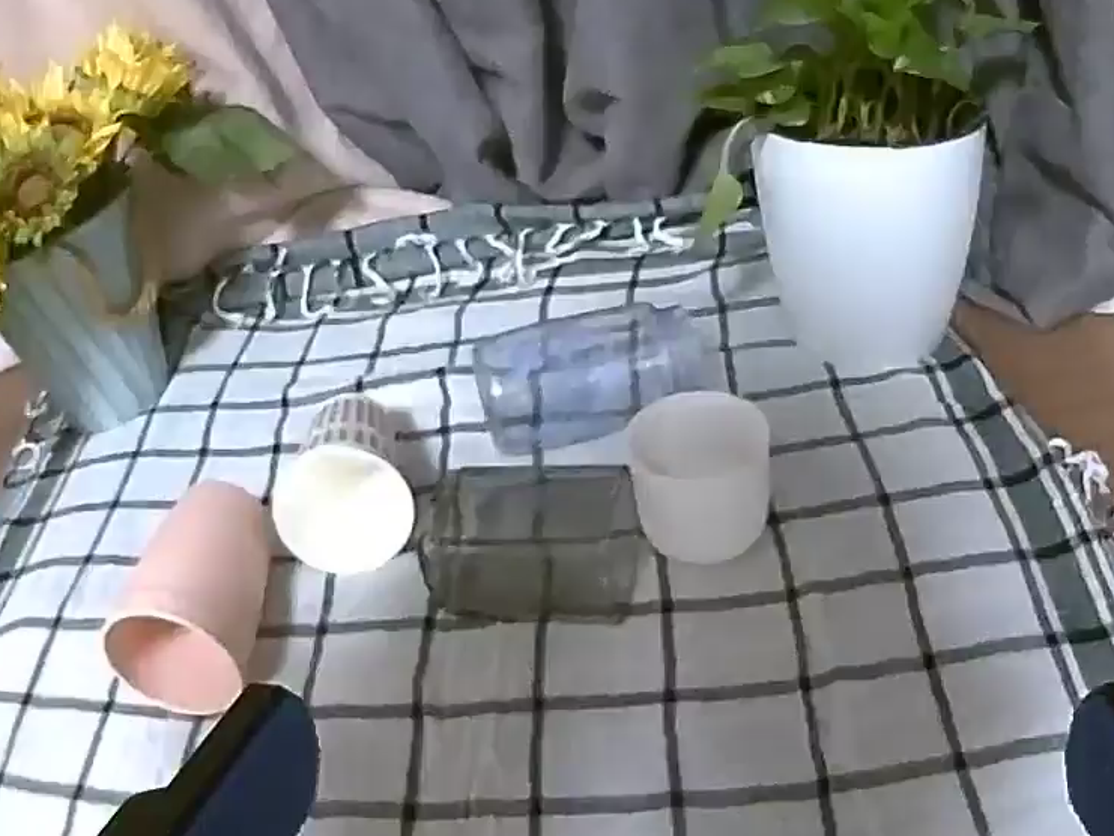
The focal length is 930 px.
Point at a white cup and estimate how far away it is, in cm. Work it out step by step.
Pixel: (696, 447)
Edges: (699, 391), (699, 563)
Apparent span = 563 - 391 = 172 px
Actual span ~ 8.5 cm
Distance from the camera = focal length * actual span / apparent span = 930 * 8.5 / 172 = 46.0 cm
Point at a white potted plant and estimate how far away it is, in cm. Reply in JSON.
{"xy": [856, 81], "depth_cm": 51.3}
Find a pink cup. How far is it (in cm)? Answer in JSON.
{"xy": [196, 665], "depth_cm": 40.5}
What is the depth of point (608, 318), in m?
0.65
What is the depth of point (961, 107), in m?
0.50
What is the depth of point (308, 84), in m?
0.69
